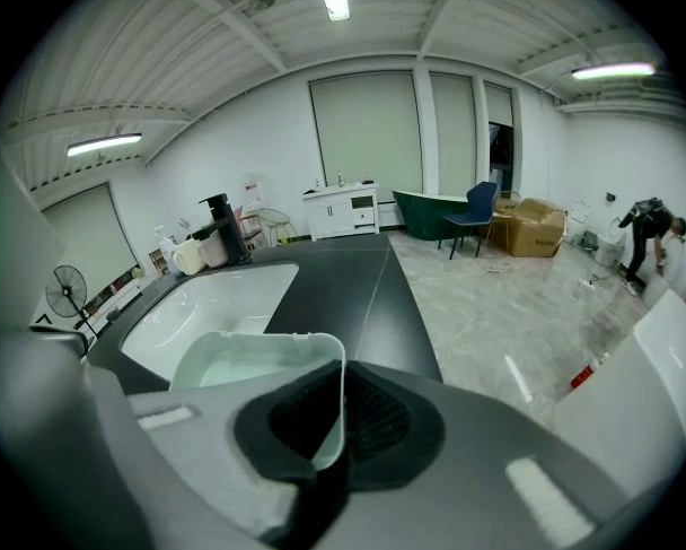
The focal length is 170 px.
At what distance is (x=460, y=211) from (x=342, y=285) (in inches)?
88.81

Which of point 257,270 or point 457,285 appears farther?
point 457,285

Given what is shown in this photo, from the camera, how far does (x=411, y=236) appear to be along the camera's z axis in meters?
2.483

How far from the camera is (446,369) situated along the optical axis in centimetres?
78.2

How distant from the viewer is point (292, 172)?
250.6cm

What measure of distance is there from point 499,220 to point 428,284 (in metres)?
1.588

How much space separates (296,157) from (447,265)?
2699mm

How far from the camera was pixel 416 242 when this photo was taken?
2.280 meters

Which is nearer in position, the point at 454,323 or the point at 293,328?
the point at 293,328

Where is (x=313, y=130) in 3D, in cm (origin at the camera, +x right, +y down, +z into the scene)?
(-47.4, -226.2, 219.2)

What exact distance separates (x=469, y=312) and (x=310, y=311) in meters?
1.338

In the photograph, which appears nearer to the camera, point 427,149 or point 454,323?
point 454,323

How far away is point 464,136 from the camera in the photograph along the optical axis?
201.5 centimetres

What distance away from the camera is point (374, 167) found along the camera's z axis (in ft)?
8.157

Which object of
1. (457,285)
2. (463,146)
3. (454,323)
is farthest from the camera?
(463,146)

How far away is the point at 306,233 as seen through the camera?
2.973 metres

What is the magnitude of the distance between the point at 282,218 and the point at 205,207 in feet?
5.891

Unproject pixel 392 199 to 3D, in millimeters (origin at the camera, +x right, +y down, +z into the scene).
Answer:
(833, -1295, 2713)

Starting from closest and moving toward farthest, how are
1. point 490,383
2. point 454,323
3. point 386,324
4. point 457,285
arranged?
point 386,324 < point 490,383 < point 454,323 < point 457,285

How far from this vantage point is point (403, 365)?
13.4 centimetres

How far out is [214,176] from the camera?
2524 mm

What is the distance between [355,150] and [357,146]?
7.5cm

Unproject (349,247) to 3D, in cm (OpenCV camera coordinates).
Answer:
(1.4, -6.1, 38.1)
